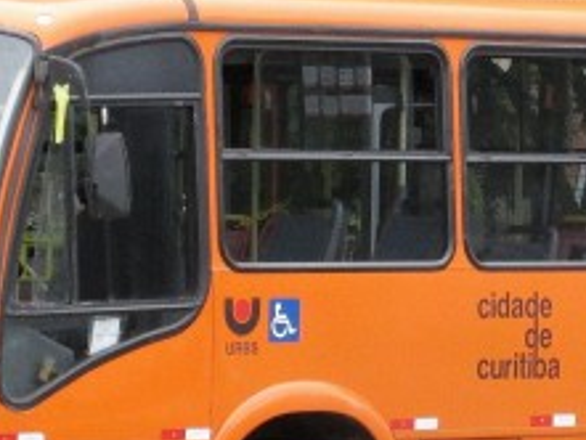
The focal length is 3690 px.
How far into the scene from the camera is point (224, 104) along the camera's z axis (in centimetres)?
1522

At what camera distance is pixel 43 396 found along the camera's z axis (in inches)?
566

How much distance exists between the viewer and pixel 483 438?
16.0m

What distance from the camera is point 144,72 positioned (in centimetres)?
1498

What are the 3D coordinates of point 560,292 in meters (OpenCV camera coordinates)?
(1.19, 0.32, 16.41)

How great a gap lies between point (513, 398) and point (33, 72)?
9.55 feet

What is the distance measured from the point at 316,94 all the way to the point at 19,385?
2.10 meters

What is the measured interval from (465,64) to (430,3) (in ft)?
1.01

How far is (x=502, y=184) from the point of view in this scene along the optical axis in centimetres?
1620

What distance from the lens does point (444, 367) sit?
52.0 ft

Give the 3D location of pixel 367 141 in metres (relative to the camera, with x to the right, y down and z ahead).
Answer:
(0.32, -0.33, 15.72)

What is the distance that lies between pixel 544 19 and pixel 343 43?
126 centimetres

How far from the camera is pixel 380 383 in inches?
615

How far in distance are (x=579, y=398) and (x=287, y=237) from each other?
181 centimetres

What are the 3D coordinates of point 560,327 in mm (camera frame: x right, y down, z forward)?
(1190, 477, 16373)

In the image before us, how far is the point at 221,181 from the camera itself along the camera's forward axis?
1512cm

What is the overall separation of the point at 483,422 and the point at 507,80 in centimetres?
154

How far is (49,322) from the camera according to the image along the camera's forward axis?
1444cm
